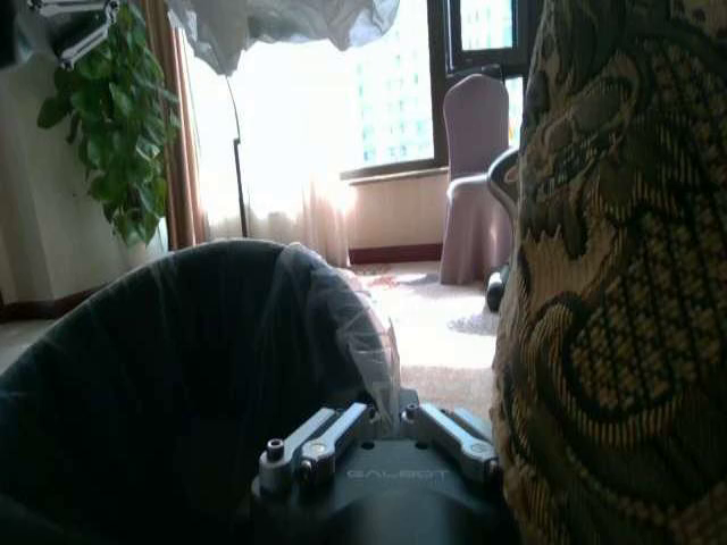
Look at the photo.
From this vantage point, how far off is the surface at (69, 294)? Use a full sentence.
The camera sees the surface at (69, 294) at a depth of 2.56 meters.
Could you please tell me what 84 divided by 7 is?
It is 12.
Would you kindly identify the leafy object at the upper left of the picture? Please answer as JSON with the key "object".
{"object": "trailing green houseplant"}
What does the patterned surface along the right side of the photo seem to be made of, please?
It seems to be made of woven fabric.
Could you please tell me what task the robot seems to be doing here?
The robot seems to be handling the clear plastic liner at the rim of a dark bin.
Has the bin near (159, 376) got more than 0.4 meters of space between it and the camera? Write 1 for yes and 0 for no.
0
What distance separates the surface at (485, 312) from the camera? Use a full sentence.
The distance between the lens and the surface at (485, 312) is 1.60 meters.
